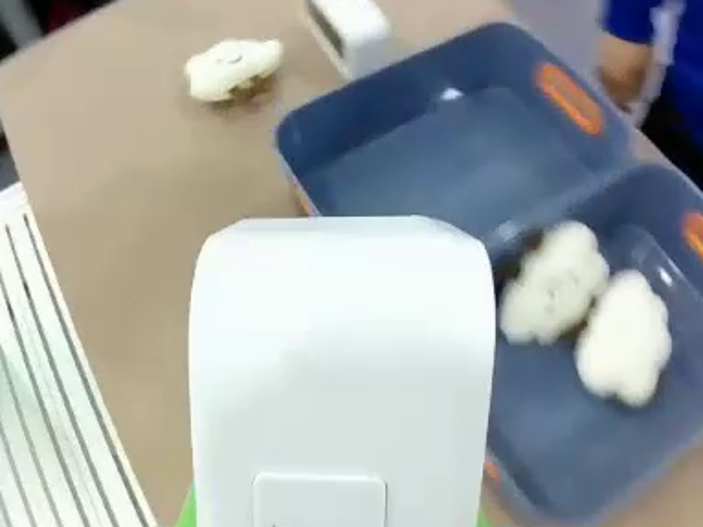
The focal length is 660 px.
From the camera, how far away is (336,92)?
57.3 centimetres

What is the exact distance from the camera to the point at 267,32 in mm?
758

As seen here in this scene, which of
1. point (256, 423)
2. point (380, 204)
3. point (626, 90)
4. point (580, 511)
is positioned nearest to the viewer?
point (256, 423)

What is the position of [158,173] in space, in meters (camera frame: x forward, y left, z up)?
(0.662, 0.197, 0.094)

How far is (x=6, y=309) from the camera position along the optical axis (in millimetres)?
767

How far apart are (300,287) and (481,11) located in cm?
74.8

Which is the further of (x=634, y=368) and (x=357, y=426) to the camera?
(x=634, y=368)

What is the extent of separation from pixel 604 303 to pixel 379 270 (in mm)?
460

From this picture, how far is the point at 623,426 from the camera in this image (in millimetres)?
502

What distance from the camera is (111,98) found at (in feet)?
2.377

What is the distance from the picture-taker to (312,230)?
3.99 inches

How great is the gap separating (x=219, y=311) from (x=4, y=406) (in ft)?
2.439

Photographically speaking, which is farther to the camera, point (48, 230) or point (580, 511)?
point (48, 230)

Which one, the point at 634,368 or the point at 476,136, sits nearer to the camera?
the point at 634,368

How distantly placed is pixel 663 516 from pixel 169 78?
0.675 meters

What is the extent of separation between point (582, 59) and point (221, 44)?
1528mm

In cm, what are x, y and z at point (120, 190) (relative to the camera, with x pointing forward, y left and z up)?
(65.4, 23.7, 7.8)

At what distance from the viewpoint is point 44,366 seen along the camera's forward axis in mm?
727

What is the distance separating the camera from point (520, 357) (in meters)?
0.536

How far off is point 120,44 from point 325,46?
0.264 meters

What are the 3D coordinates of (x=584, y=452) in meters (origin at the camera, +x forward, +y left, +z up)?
(0.494, -0.188, -0.147)

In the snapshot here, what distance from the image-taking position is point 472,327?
0.093 m

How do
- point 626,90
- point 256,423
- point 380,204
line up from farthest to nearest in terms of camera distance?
point 626,90
point 380,204
point 256,423
